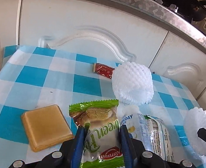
The z-distance from the camera to the checked tablecloth at (34, 82) is 0.225 meters.
Out of the green snack packet at (99, 138) and pixel (23, 106), the one further from the camera is pixel (23, 106).
The estimated distance from pixel (184, 144) to pixel (174, 163) is 0.224 meters.
Between pixel (184, 144) and pixel (80, 59), the nearer to the camera turns out to be pixel (184, 144).
